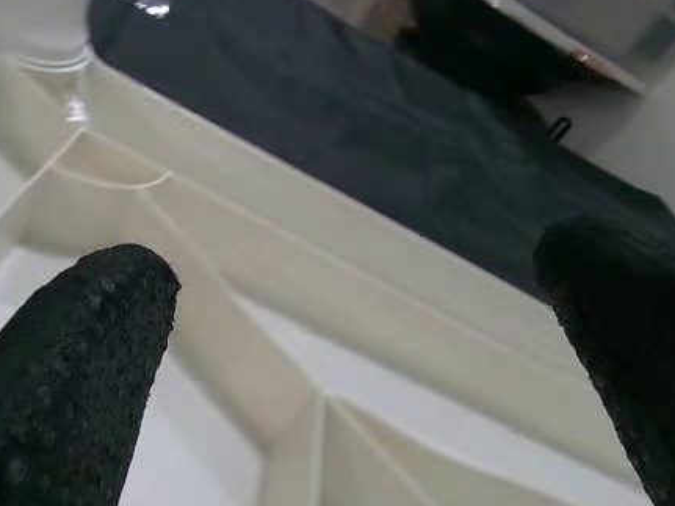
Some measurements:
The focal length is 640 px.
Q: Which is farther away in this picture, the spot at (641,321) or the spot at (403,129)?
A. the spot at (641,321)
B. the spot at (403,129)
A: B
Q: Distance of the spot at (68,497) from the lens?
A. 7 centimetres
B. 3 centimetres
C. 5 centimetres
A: A
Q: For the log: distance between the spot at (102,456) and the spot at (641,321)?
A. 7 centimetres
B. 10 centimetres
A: A
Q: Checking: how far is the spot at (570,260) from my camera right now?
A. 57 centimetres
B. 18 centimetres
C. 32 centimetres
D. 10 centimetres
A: D
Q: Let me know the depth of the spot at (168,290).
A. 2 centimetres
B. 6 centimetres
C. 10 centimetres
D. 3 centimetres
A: C
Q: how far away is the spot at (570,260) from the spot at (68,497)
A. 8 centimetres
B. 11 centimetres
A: A
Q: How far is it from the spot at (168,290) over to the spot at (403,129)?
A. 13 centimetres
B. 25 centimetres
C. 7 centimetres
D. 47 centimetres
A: D
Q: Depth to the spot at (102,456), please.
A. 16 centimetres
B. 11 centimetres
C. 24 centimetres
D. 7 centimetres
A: D
